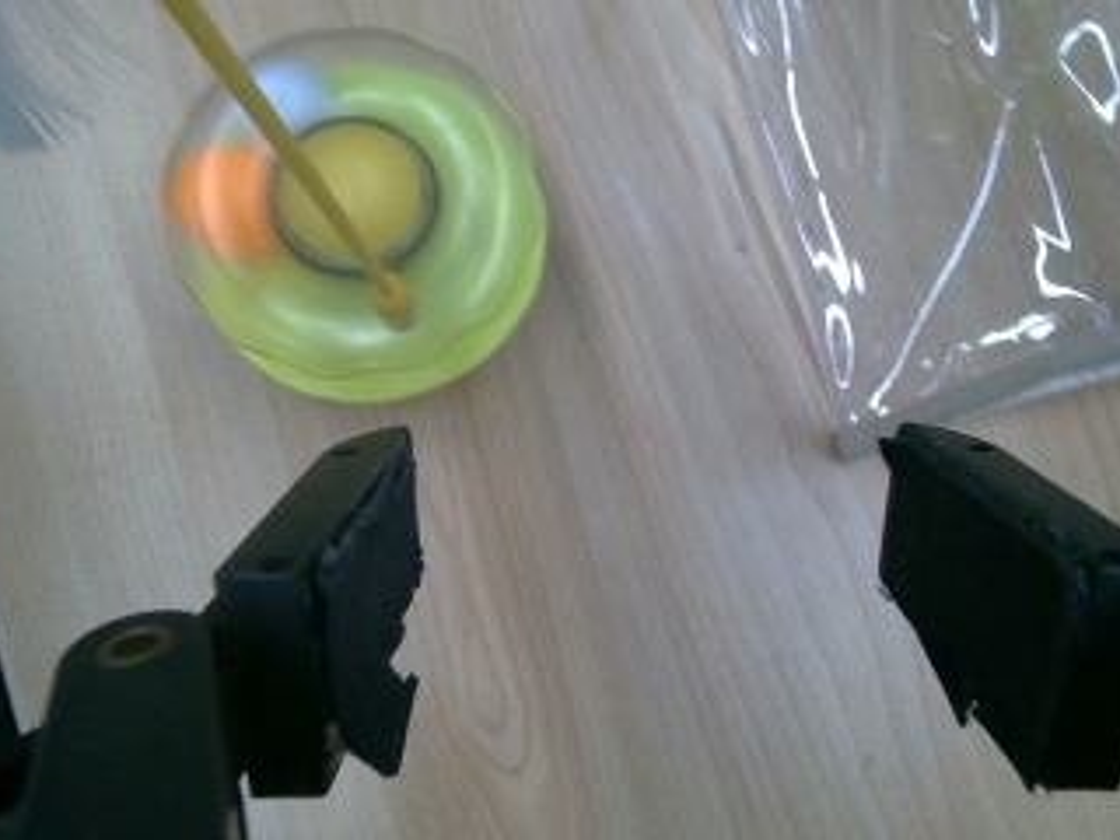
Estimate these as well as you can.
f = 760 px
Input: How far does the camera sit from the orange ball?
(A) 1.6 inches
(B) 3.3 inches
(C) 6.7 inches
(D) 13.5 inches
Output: (C) 6.7 inches
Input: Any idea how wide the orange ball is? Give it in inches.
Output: 0.8 inches
